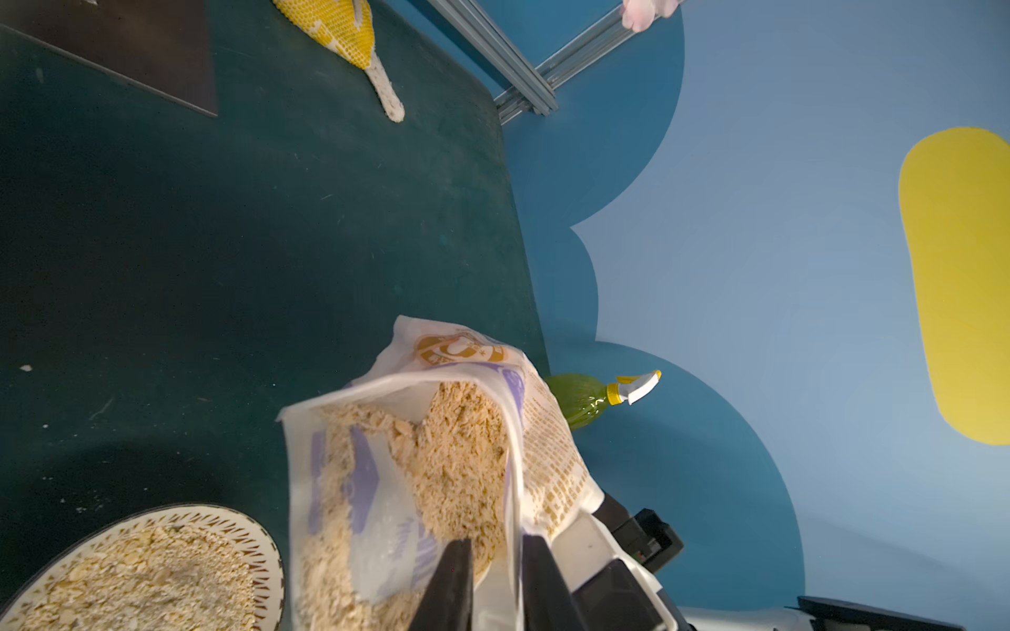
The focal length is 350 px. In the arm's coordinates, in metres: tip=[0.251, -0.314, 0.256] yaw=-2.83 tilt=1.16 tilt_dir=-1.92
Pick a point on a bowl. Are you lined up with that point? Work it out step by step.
Bowl: pixel (219, 516)
Going straight down, the gripper lands at: (227, 509)
Error right in the picture ≈ -0.002 m
Error up in the picture ≈ -0.004 m
Picture right, in the arm's axes = (cos(yaw), sin(yaw)) = (cos(-2.83), sin(-2.83)) = (-0.952, -0.307)
Picture up, in the arm's axes = (-sin(yaw), cos(yaw)) = (0.307, -0.952)
Move = error right · picture right + error up · picture up = -0.002 · (-0.952, -0.307) + (-0.004) · (0.307, -0.952) = (0.001, 0.004) m
Goal = tip + move = (0.251, -0.314) + (0.001, 0.004) = (0.252, -0.310) m
Distance to move = √(0.001² + 0.004²) = 0.004 m
Lined up (within 0.02 m)? 0.004 < 0.02, so yes
